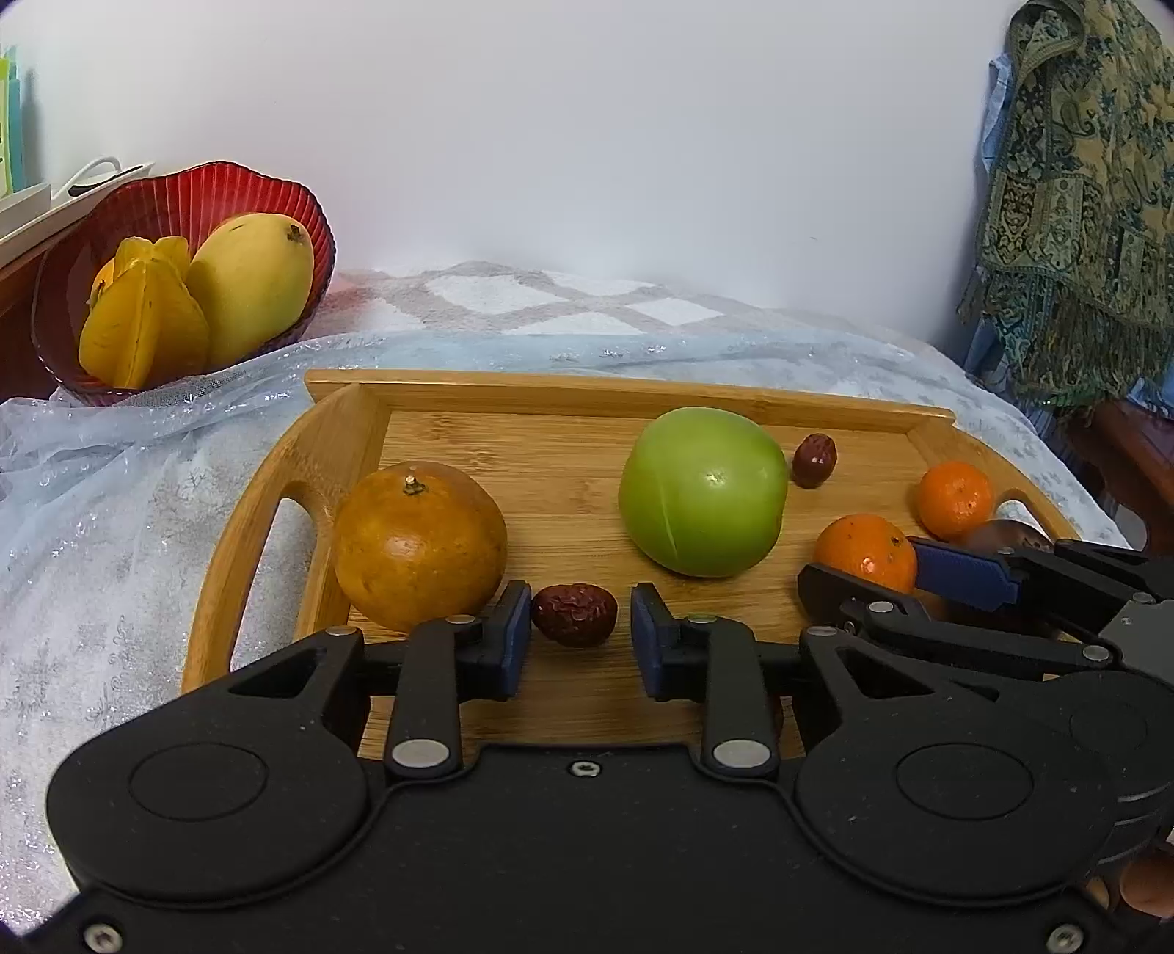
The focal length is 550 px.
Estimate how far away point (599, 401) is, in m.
0.262
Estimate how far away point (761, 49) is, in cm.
39.9
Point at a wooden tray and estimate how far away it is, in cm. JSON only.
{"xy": [345, 434], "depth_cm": 21.1}
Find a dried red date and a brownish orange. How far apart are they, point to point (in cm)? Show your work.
Dried red date: pixel (574, 613), depth ≈ 15.9 cm
Brownish orange: pixel (420, 545), depth ≈ 14.2 cm
Gap in the image plane ≈ 4.7 cm
Depth gap = 15.9 − 14.2 = 1.7 cm
Straight-line distance = √(gap in the image plane² + depth gap²) = √(4.7² + 1.7²) = 5.0 cm
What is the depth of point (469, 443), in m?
0.239
